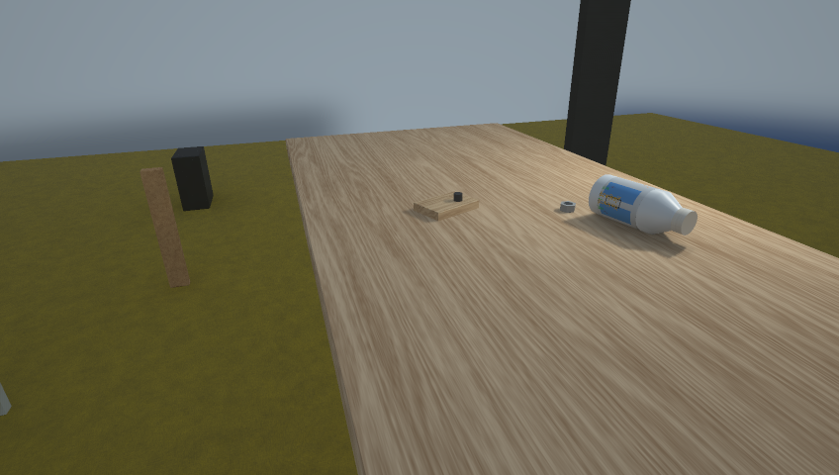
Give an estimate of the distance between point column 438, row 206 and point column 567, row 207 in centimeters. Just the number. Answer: 17.9
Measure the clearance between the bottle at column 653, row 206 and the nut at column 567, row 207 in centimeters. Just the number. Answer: 2.1
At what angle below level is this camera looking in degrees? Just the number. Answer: 24
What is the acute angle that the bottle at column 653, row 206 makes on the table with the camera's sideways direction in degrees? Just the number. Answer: 60
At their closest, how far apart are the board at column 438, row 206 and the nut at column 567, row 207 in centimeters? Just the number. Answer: 11.4
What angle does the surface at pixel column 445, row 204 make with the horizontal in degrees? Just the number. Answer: 1
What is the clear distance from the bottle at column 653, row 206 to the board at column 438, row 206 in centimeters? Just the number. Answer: 14.8
